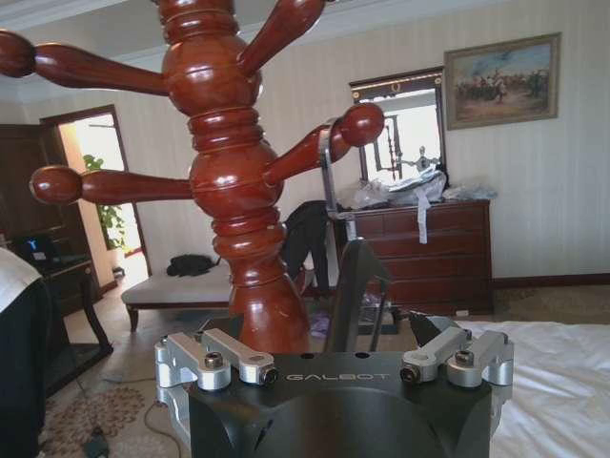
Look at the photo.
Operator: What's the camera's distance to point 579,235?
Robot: Close to 3073 millimetres.
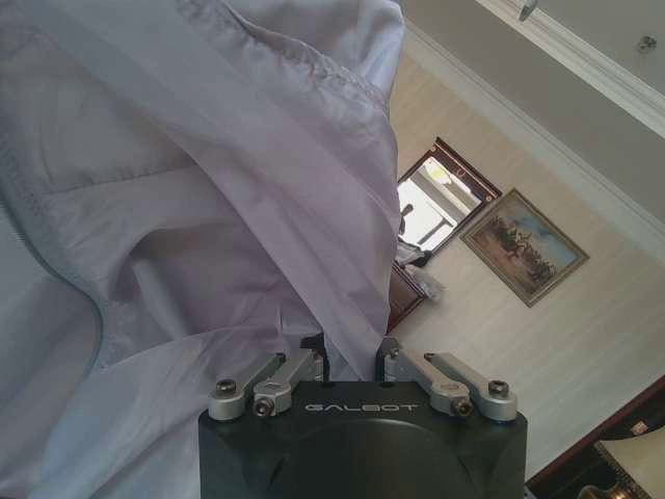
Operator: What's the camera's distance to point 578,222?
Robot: Close to 3281 millimetres.
